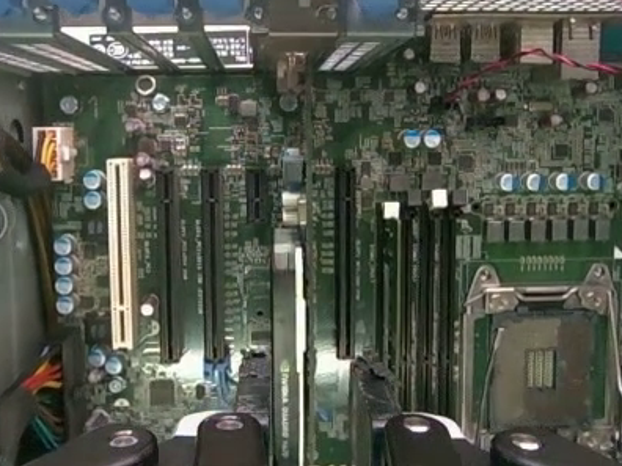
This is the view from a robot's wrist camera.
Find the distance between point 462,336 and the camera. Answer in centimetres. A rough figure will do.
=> Approximately 30cm.
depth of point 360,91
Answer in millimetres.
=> Approximately 283mm.
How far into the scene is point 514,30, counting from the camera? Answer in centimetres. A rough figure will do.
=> Approximately 26cm.
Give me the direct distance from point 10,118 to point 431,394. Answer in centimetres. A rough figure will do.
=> Approximately 23cm.
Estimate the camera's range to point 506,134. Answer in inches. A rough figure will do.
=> Approximately 11in.
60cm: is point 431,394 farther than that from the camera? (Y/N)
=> N.
